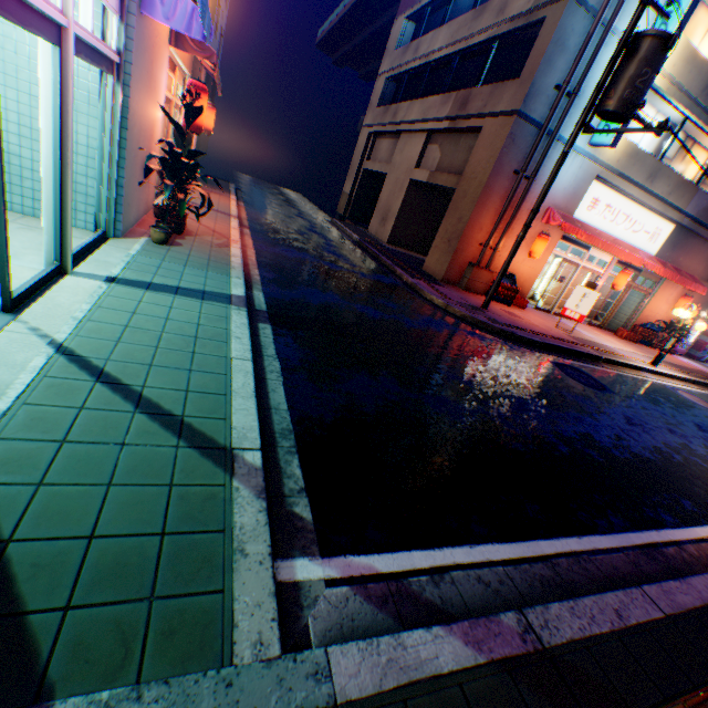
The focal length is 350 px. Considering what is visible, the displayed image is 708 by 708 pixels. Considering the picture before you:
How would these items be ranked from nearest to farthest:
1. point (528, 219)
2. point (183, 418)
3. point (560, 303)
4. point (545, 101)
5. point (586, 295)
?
point (183, 418), point (528, 219), point (545, 101), point (586, 295), point (560, 303)

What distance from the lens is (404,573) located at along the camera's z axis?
2527 mm

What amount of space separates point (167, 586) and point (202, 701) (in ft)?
1.70

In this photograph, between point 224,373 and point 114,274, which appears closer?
point 224,373

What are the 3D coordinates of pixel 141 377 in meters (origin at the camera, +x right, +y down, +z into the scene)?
(-1.85, 0.21, 3.07)

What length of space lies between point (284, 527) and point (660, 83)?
18013 mm

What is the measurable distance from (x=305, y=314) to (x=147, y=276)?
2.48m

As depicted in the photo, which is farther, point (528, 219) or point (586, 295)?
point (586, 295)

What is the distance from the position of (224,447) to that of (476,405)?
3.94 meters

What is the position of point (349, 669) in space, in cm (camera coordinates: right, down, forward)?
(-2, 155, 173)

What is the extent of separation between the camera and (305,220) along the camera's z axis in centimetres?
1769

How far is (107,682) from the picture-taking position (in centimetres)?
142

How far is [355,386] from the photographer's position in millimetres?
4660

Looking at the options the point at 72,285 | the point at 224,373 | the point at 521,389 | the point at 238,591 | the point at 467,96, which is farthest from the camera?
the point at 467,96

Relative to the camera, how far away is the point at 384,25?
5341 centimetres

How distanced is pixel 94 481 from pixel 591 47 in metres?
16.1

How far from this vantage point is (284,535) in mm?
2451

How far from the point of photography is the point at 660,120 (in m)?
14.0

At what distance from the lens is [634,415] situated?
772 centimetres

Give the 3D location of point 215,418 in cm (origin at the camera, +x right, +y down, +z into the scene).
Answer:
(-115, 54, 294)

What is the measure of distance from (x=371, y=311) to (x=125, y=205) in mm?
4845

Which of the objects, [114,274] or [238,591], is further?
[114,274]

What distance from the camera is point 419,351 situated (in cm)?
668
